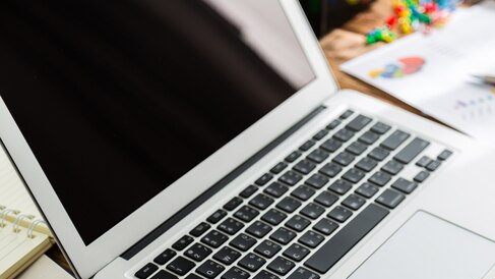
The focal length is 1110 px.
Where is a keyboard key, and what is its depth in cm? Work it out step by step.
Pixel: (346, 238)
Endpoints: (312, 269), (381, 207)
Span in the image = √((381 − 312)² + (269 − 207)²) = 93 px
Real span ≈ 7.5 cm
Depth = focal length × real span / span in the image = 1110 × 7.5 / 93 = 89.5 cm
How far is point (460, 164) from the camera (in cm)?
97.5
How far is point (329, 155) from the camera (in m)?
0.982
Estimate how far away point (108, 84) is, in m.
0.884
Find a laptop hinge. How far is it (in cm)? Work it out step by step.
Pixel: (215, 186)
Endpoints: (124, 258), (325, 107)
Span in the image = √((325 − 124)² + (258 − 107)²) = 251 px
Real span ≈ 20.7 cm
Depth = focal length × real span / span in the image = 1110 × 20.7 / 251 = 91.5 cm
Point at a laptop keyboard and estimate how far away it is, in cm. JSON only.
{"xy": [294, 223], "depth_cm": 90.6}
